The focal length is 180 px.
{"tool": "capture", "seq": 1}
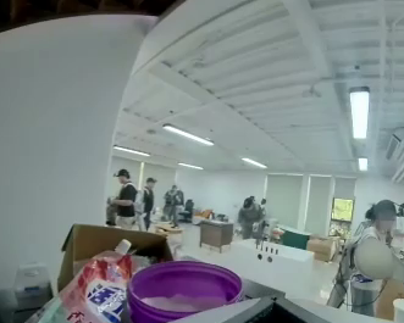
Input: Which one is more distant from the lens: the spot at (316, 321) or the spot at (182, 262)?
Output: the spot at (182, 262)
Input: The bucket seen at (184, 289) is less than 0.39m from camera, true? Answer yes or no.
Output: yes
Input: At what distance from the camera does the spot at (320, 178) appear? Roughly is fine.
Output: 3.9m
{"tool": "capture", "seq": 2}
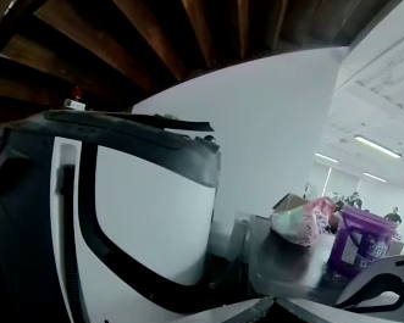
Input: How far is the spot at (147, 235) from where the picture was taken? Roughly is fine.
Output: 0.4m
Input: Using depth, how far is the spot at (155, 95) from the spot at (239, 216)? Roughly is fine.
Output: 1.3m
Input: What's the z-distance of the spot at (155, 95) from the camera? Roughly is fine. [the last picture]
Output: 1.8m
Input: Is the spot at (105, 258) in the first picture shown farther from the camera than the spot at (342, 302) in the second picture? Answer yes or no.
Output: yes
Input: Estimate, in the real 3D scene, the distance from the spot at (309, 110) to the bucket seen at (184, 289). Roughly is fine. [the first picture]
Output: 2.9m
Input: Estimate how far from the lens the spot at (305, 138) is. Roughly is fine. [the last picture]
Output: 1.5m
